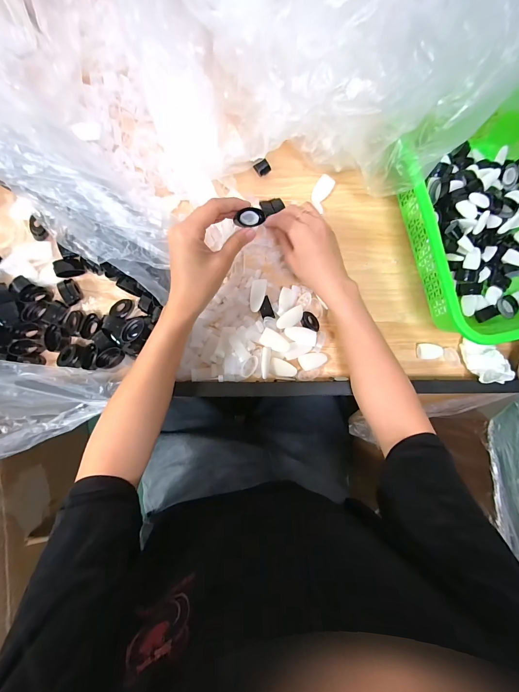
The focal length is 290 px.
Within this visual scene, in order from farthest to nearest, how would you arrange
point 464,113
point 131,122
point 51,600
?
1. point 131,122
2. point 464,113
3. point 51,600

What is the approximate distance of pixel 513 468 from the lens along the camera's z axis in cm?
54.4

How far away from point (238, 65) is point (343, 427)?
0.562 metres

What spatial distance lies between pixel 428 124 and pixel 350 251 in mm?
171

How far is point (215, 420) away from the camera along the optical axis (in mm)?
513

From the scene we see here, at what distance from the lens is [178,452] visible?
0.468 m

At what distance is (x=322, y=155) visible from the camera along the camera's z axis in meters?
0.409

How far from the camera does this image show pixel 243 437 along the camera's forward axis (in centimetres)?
52.1

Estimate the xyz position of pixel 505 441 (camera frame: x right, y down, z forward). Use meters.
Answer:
(0.463, 0.179, 0.540)

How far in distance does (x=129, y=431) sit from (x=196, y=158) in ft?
1.248

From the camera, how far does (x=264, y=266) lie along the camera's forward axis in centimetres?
42.7

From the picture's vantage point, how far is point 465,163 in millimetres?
486

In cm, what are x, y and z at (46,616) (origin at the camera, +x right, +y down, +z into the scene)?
(-15.4, 19.5, 20.8)

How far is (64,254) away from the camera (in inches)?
14.58

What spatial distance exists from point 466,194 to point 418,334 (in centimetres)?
20.8

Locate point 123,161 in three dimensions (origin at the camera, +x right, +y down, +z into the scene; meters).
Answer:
(-0.190, -0.258, 0.401)

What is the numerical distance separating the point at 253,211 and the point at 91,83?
1.041 ft

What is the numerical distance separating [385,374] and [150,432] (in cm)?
29.2

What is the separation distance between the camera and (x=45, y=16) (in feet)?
1.035

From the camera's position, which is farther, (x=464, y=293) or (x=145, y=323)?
(x=464, y=293)

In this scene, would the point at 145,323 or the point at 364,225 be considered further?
the point at 364,225

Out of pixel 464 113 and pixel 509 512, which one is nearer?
pixel 464 113

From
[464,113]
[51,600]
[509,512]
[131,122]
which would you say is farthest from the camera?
[509,512]
